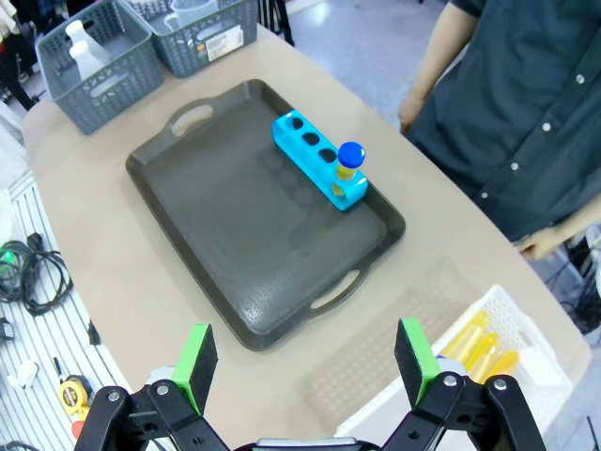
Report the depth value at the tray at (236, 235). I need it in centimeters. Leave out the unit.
49.4
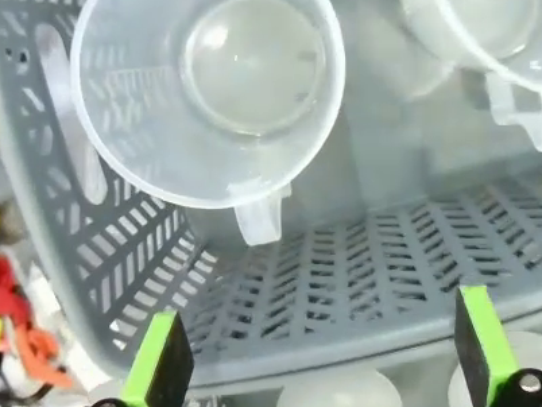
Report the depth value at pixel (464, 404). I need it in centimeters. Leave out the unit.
28.7
